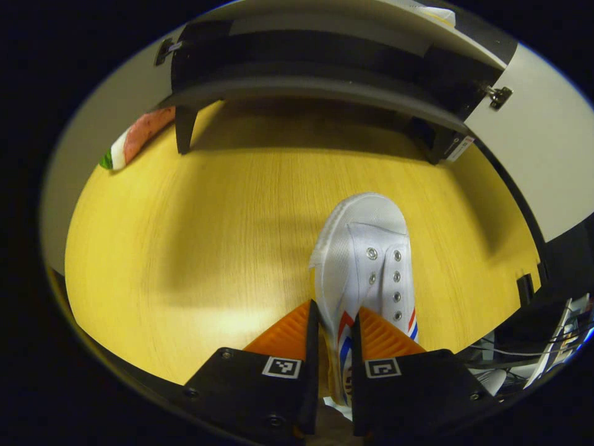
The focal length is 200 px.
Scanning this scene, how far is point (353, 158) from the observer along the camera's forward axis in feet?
0.981

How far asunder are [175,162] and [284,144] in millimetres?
188

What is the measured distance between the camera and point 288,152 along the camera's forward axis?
0.960ft

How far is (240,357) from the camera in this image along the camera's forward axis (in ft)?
0.234

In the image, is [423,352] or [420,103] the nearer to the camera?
[423,352]

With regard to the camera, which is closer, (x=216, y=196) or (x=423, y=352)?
(x=423, y=352)

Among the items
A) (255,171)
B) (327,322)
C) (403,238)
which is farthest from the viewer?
(255,171)

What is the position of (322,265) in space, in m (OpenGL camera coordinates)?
(0.017, -0.033, -0.132)

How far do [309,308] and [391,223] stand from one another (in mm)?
104

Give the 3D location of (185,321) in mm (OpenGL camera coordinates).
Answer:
(-128, -118, -167)

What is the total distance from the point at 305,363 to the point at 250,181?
0.242 m

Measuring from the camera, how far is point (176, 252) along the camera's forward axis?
203 millimetres

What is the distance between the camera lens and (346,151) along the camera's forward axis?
30.6 centimetres

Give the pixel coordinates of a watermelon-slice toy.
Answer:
(137, 134)

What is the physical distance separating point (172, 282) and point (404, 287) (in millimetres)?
239

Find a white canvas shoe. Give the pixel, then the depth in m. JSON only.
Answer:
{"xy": [365, 248], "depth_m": 0.141}

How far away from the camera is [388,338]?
89mm

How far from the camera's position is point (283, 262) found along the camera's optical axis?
0.210 m

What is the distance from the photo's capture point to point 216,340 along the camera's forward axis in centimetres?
16.1

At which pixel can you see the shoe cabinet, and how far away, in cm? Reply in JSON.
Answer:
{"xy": [310, 87], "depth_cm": 17.9}
